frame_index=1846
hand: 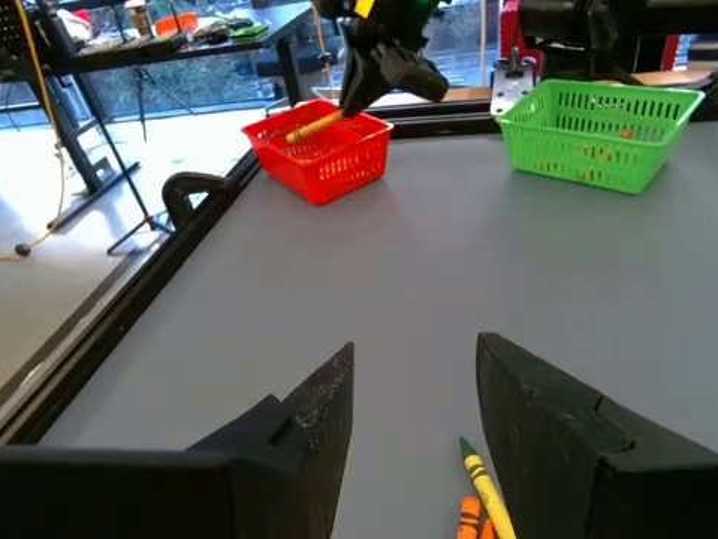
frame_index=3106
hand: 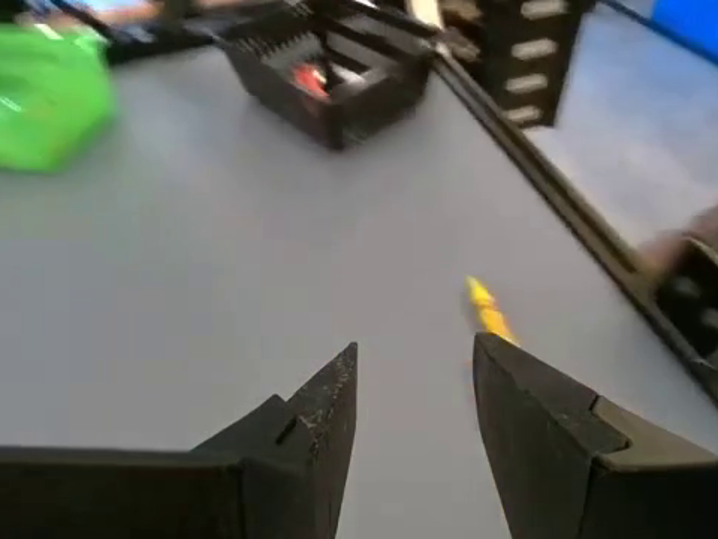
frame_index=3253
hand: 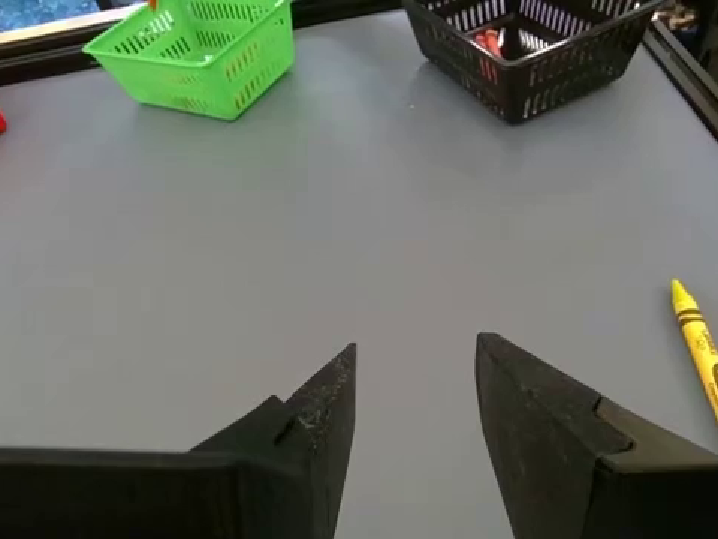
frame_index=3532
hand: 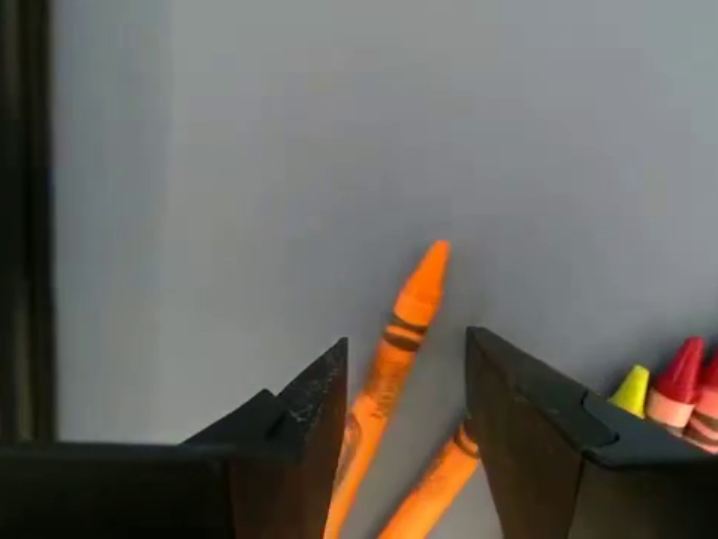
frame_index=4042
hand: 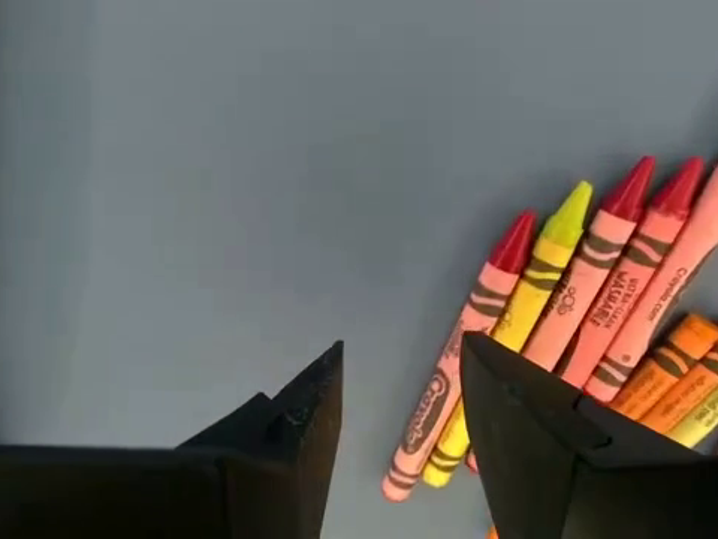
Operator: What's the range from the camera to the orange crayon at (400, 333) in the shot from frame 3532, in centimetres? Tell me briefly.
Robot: It's about 11.1 centimeters away.
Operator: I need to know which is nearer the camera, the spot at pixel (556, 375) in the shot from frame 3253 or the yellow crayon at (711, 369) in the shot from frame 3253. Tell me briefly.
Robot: I'd say the spot at pixel (556, 375) in the shot from frame 3253.
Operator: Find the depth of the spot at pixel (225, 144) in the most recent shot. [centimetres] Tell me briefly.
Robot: Its depth is about 11.8 centimeters.
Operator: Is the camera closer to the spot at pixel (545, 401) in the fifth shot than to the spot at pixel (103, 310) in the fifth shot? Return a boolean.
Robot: True
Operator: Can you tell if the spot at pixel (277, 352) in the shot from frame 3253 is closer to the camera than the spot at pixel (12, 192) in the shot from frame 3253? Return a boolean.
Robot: True
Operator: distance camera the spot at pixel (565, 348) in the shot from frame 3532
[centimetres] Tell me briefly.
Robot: Somewhere near 11.0 centimeters.
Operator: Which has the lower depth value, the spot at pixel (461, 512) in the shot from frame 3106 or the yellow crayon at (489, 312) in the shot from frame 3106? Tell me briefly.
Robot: Going with the spot at pixel (461, 512) in the shot from frame 3106.
